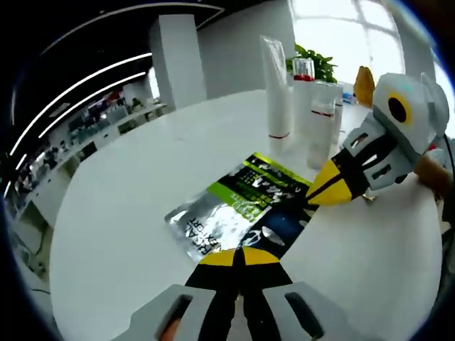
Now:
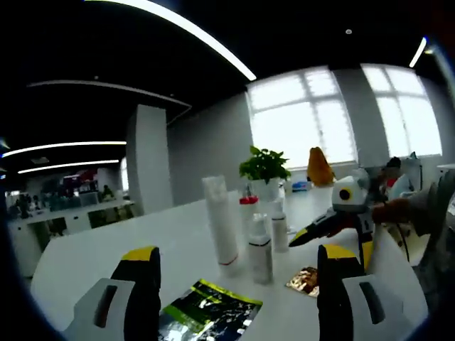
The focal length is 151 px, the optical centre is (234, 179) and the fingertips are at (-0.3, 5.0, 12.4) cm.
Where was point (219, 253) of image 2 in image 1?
[273, 124]
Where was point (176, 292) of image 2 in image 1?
[222, 170]
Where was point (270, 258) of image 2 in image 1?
[330, 138]
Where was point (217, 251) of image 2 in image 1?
[270, 121]
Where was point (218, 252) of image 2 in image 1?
[272, 123]
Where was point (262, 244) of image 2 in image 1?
[327, 113]
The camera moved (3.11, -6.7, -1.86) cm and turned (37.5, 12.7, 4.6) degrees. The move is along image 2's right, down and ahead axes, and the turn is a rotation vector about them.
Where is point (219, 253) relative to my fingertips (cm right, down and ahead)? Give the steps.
In image 1: (273, 124)
Lens distortion: too large to triangulate
Estimated depth ≈ 23.6 cm
Right of the camera ≈ -2.7 cm
Down from the camera ≈ 12.7 cm
Offset = (right, down, depth) - fingertips = (-2.7, 12.7, 23.6) - (-0.3, 5.0, 12.4) = (-2.4, 7.7, 11.2) cm
Between the fingers? no
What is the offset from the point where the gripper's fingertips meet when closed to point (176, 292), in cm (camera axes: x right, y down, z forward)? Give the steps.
In image 1: (222, 170)
Lens distortion: too large to triangulate
Estimated depth ≈ 19.1 cm
Right of the camera ≈ -10.0 cm
Down from the camera ≈ 19.4 cm
Offset = (right, down, depth) - fingertips = (-10.0, 19.4, 19.1) - (-0.3, 5.0, 12.4) = (-9.7, 14.4, 6.7) cm
Between the fingers? no
